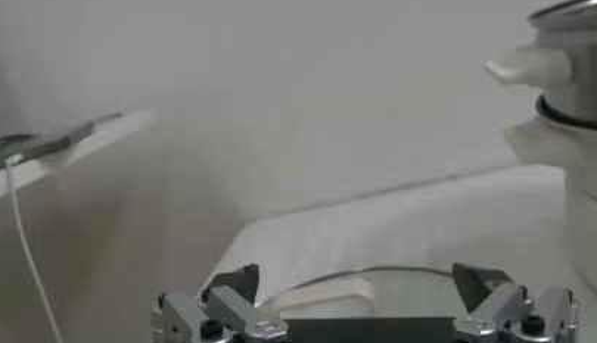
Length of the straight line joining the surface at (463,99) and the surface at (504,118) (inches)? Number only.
2.5
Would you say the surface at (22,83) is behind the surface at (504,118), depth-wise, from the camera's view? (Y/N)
Y
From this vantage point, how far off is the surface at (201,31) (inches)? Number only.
27.6
